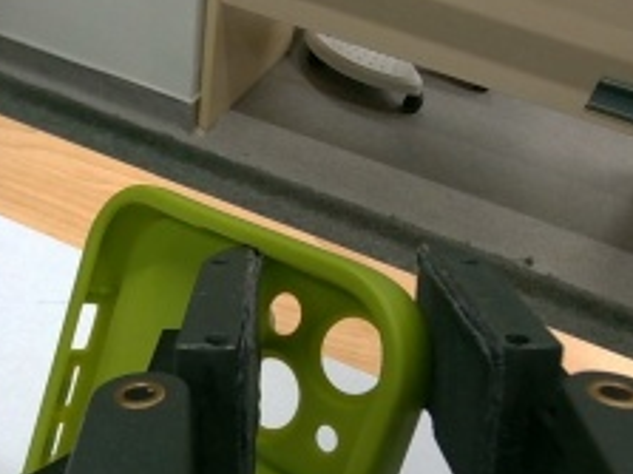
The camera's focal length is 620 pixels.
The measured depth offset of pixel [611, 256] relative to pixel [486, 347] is 4.7 ft.
